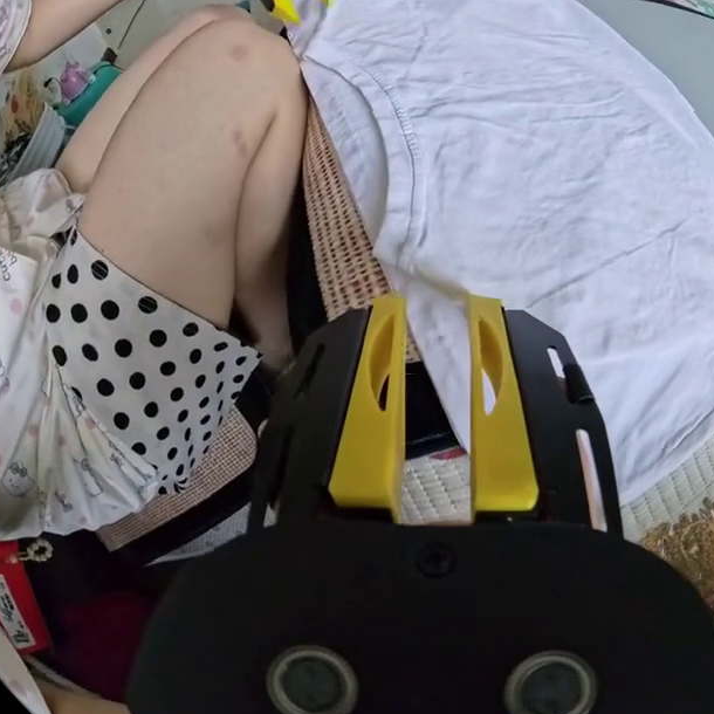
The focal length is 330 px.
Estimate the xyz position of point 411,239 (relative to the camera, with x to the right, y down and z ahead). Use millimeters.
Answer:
(29, -66, 180)

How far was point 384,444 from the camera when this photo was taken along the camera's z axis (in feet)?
0.242

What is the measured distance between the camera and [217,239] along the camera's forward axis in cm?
25.0

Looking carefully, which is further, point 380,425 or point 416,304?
point 416,304

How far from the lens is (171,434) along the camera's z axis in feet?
0.935

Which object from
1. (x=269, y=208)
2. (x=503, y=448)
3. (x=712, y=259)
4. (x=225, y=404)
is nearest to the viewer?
(x=503, y=448)

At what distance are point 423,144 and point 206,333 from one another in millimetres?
230

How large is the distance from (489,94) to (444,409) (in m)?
0.224

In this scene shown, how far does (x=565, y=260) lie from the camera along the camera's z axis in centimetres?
16.2

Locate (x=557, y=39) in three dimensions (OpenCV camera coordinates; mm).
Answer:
(167, -293, 175)

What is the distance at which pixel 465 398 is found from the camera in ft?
0.563

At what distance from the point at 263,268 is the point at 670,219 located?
0.339 meters

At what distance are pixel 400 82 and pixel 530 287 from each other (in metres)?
0.181

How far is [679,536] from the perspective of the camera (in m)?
0.141

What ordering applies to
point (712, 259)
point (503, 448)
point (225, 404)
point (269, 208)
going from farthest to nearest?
point (225, 404) → point (269, 208) → point (712, 259) → point (503, 448)

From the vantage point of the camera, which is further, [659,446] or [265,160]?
[265,160]

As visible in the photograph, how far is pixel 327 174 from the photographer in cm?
21.6

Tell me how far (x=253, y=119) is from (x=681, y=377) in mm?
356

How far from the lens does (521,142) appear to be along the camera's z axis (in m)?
0.172

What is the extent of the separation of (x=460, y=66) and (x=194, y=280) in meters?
0.271

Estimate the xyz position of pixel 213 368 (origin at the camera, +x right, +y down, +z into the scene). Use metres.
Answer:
(-0.135, 0.013, 0.308)

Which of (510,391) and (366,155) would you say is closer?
(510,391)

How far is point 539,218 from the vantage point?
16.7 cm
